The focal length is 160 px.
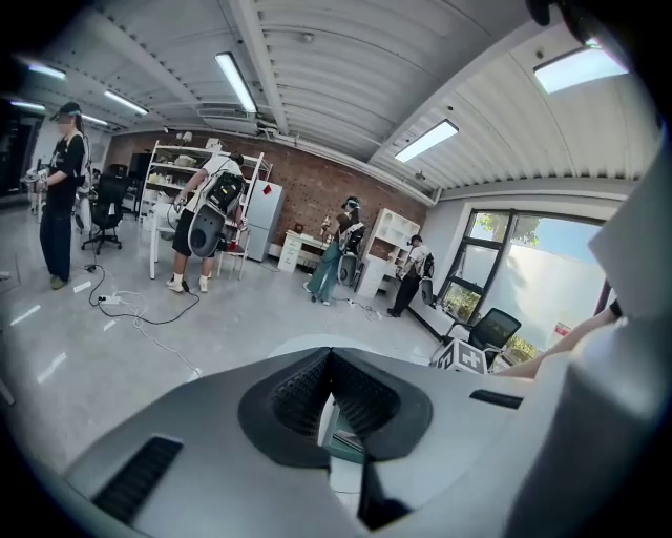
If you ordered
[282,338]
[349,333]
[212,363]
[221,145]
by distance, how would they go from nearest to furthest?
[212,363], [282,338], [349,333], [221,145]

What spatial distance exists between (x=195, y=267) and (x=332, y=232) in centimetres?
263.8

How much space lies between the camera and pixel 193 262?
1.897 metres

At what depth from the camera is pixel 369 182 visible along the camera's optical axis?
10.569 ft

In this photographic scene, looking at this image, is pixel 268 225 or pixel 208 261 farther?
pixel 268 225

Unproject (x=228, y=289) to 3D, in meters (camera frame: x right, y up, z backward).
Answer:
(-1.274, -0.241, -1.701)

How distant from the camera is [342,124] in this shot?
2.123 metres

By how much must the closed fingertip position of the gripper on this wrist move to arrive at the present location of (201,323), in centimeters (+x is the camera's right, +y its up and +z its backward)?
(-114.2, -40.4, -97.1)

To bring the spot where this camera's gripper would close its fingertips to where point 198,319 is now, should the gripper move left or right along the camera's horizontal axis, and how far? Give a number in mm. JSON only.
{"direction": "left", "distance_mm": 1182}

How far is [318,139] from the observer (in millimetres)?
2835

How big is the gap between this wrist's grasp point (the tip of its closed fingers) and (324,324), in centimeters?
181.6

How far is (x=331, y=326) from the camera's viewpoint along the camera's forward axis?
5.948 feet

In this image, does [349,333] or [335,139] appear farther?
[335,139]

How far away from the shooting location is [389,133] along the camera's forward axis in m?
1.987

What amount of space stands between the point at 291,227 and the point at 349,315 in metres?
2.251

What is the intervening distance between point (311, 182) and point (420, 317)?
11.919ft

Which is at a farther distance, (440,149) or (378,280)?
(378,280)

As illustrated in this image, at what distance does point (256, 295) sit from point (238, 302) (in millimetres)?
280

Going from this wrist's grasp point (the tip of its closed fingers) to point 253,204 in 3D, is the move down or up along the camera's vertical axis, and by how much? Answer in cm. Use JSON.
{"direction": "up", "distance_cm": 123.1}

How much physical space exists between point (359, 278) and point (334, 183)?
2.137 metres

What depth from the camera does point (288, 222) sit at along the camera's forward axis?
3291mm

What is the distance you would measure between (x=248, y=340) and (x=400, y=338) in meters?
1.906

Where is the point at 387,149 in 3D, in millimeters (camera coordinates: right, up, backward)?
(998, 2219, -2434)

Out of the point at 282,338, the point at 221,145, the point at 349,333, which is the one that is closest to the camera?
the point at 282,338

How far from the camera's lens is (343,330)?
71.48 inches

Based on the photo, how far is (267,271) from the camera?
2649mm

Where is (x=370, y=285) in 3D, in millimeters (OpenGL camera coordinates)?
(758, -330, -3260)
